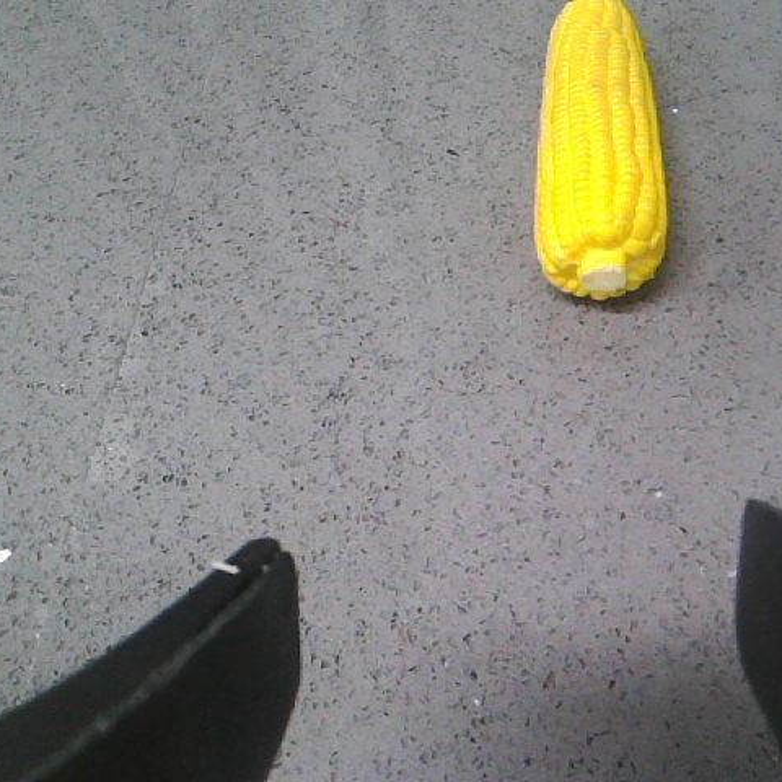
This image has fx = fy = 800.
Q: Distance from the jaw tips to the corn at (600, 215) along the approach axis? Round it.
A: Around 19 centimeters to go.
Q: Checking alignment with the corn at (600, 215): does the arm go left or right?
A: Going by the photo, right.
